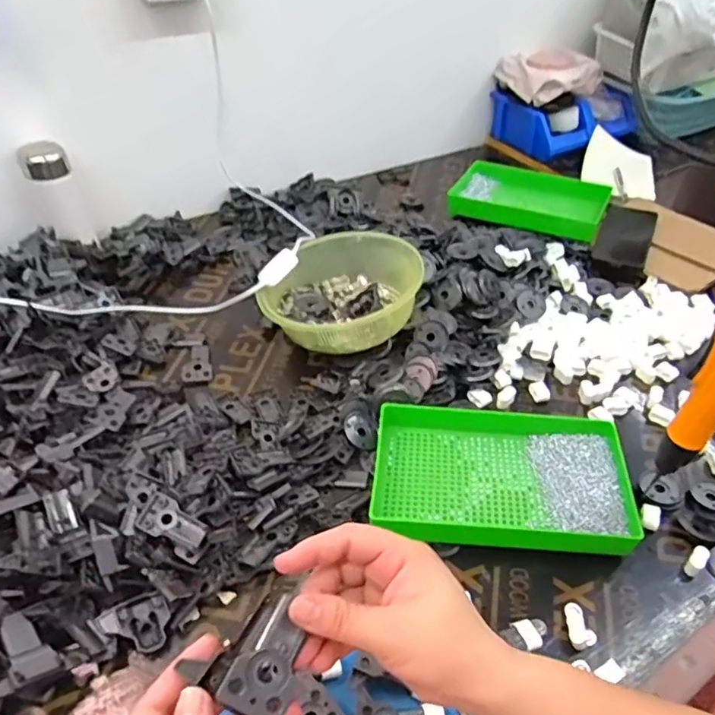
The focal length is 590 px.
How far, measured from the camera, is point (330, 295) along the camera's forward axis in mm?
770

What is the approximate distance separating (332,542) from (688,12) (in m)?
1.122

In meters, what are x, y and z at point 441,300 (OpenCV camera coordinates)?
(0.111, -0.070, 0.770)

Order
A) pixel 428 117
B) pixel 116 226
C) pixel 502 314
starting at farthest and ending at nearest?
1. pixel 428 117
2. pixel 116 226
3. pixel 502 314

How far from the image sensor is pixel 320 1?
1.569 metres

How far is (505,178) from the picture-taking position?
1.057 m

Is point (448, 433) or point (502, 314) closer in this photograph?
point (448, 433)

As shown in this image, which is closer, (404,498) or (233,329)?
(404,498)

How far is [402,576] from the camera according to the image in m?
0.297

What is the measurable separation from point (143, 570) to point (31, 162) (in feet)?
1.879

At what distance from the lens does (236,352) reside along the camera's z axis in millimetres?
743

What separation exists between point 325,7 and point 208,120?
31.80 inches

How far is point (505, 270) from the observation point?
2.589 feet

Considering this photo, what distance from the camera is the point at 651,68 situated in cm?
110.5

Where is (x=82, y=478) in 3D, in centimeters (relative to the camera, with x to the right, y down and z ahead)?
(-23.7, 10.8, 53.3)

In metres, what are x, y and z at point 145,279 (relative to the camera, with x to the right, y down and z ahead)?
(-0.279, -0.098, 0.853)

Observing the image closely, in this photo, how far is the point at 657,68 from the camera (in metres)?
1.109

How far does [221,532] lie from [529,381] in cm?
39.3

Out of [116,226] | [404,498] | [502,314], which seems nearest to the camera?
[404,498]

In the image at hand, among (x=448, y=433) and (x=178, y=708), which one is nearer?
(x=178, y=708)

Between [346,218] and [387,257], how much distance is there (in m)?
0.232

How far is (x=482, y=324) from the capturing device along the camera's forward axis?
0.762m

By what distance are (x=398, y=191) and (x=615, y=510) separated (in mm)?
725
